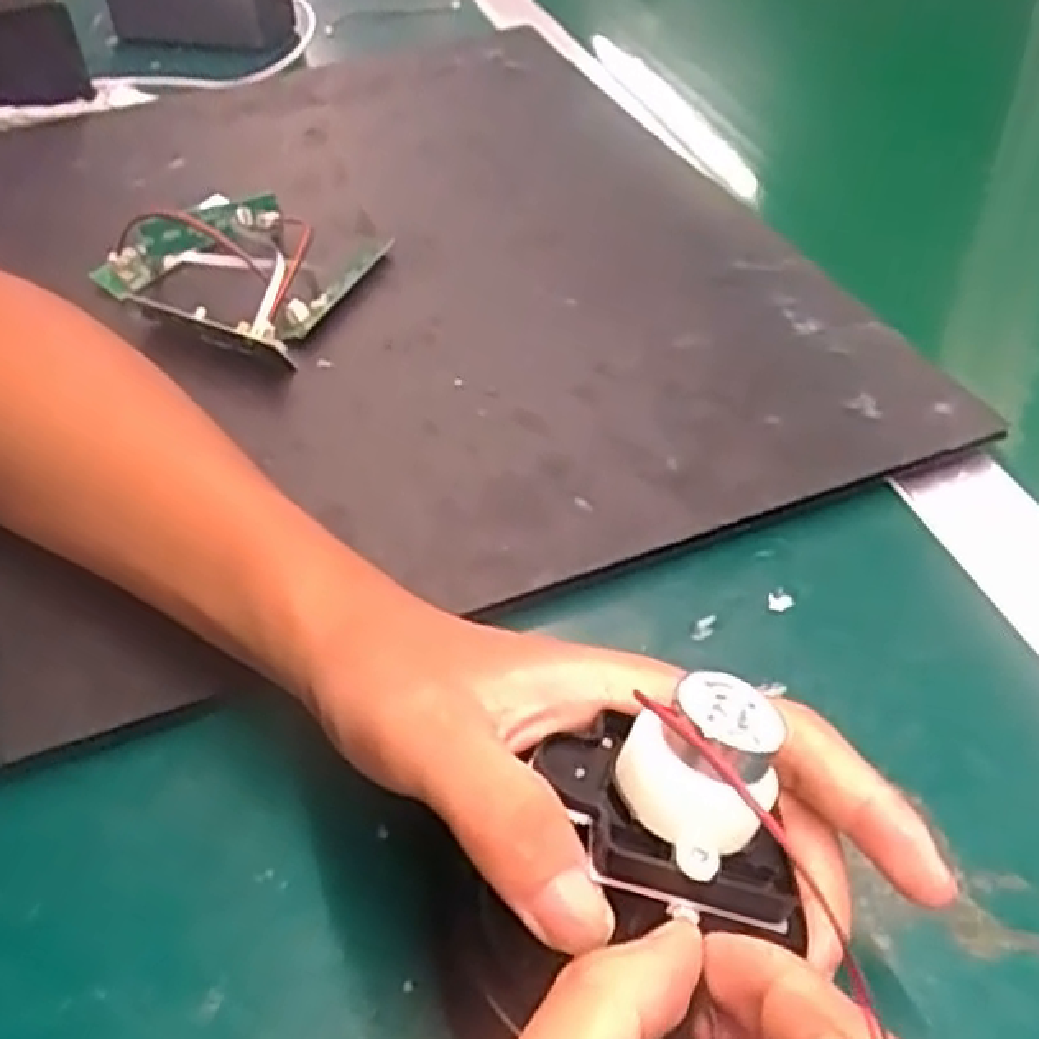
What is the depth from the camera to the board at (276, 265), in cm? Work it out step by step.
Edges: (89, 277), (393, 242)
Physical size parallel to the image plane: about 13.9 cm
Apparent size = sqrt((393 - 89)^2 + (277 - 242)^2) = 306 px
Focal length: about 1080 px
Distance from the camera = focal length * physical size / apparent size = 1080 * 13.9 / 306 = 49.1 cm
